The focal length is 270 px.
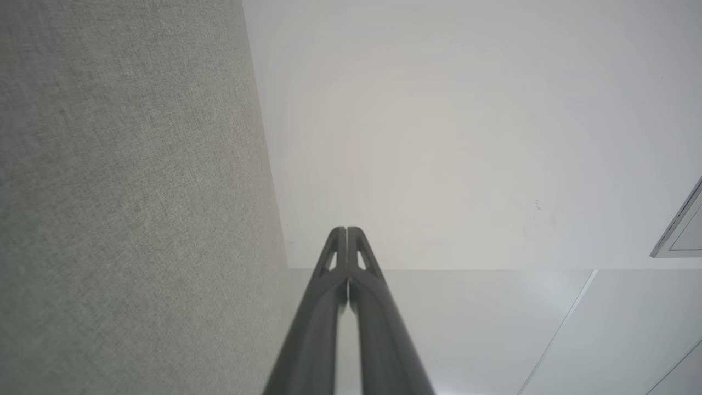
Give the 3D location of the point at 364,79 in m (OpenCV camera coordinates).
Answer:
(0.029, -0.230, 0.564)

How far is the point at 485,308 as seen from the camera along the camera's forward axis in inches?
33.77

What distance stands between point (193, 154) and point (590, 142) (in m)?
0.749

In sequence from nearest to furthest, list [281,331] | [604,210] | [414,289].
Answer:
[281,331]
[604,210]
[414,289]

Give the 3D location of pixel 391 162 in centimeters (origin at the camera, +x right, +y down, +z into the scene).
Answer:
(9.9, -6.4, 65.1)

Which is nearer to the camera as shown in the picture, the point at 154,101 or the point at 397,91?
the point at 154,101

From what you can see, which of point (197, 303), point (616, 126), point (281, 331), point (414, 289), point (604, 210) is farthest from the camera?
point (414, 289)

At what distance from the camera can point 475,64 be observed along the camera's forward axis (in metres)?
0.537

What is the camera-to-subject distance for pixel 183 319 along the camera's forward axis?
20.2 centimetres

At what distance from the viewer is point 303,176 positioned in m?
0.682

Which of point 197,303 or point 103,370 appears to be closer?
point 103,370

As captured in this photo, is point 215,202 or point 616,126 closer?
point 215,202

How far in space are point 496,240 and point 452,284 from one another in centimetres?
20.9

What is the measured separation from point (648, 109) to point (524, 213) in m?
0.327

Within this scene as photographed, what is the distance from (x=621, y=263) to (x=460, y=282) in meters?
0.437

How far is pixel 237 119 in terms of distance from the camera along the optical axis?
0.292m

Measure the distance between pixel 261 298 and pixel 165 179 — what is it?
230 millimetres

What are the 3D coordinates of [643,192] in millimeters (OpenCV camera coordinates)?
(712, 9, 622)

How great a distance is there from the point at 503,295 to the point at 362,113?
2.318 ft

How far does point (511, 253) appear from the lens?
0.758 meters

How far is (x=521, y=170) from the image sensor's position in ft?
2.073

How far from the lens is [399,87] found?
567 millimetres

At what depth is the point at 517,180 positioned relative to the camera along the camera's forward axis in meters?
0.646
